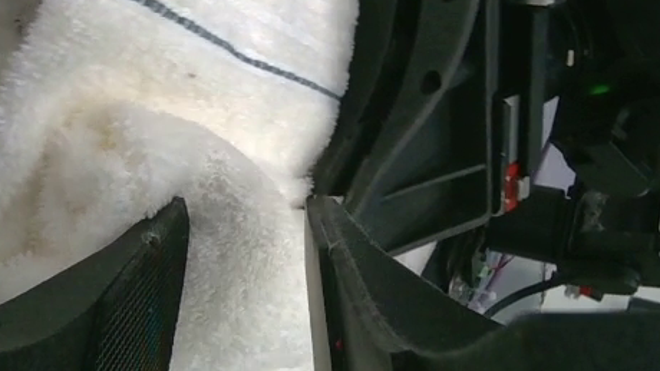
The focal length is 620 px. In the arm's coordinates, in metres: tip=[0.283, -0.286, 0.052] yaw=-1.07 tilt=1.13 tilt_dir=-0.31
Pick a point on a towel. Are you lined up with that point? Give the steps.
Towel: pixel (172, 88)
Going straight down, the gripper lands at: (219, 204)
Error right in the image ≈ 0.004 m
Error up in the image ≈ 0.028 m
Image right, in the arm's axes = (cos(yaw), sin(yaw)) = (cos(-1.07), sin(-1.07)) = (0.480, -0.877)
Image up, in the arm's axes = (-sin(yaw), cos(yaw)) = (0.877, 0.480)
Move = error right × image right + error up × image up = 0.004 × (0.480, -0.877) + 0.028 × (0.877, 0.480) = (0.026, 0.010) m
New position = tip + move = (0.283, -0.286) + (0.026, 0.010) = (0.309, -0.276) m
Distance to move = √(0.026² + 0.010²) = 0.028 m
Lined up (within 0.02 m)? 0.028 ≥ 0.02, so no
